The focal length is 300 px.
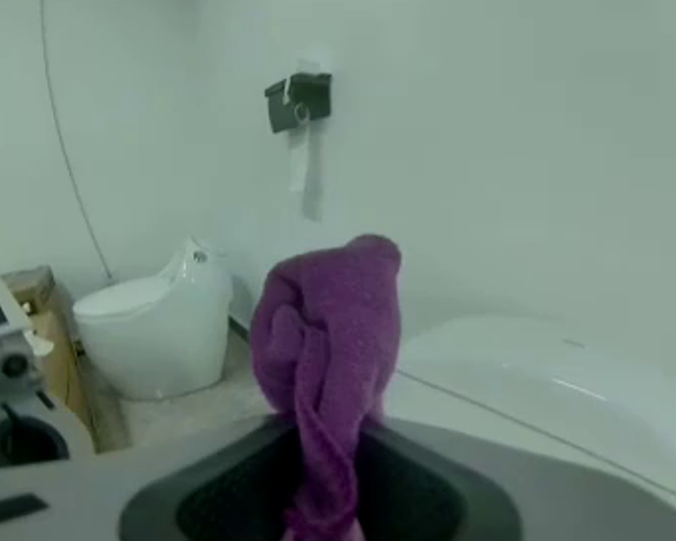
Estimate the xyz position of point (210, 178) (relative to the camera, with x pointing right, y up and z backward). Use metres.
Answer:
(-0.650, 0.475, -1.412)

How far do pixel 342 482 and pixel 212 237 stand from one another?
1.639 meters

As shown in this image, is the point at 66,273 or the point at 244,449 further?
the point at 66,273

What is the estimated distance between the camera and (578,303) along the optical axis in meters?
0.409

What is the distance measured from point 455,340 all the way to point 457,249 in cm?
27.3

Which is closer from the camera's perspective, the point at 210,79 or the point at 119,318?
the point at 119,318

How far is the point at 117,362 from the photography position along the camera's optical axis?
0.941 metres

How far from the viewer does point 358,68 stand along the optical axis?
2.085 ft

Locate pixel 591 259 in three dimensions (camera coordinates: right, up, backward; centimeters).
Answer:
(39.3, 1.7, -38.7)

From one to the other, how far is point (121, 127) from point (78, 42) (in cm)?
53.5

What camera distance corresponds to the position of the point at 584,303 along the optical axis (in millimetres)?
403

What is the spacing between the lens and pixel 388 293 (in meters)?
0.109

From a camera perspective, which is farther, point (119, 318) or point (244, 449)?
point (119, 318)

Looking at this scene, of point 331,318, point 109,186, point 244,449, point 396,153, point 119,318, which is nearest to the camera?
point 244,449

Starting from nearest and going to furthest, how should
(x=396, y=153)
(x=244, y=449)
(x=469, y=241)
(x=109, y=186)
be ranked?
1. (x=244, y=449)
2. (x=469, y=241)
3. (x=396, y=153)
4. (x=109, y=186)

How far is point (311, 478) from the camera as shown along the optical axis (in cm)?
8.6

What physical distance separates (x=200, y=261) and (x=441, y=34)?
101.8cm

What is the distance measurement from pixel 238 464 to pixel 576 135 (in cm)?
55.8

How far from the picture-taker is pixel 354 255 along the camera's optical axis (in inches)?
4.30

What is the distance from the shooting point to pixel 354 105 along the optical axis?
26.55 inches

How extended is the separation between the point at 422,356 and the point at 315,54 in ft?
2.687

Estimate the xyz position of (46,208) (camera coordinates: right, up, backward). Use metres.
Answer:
(-1.434, 0.312, -1.079)

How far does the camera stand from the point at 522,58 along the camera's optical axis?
392 mm
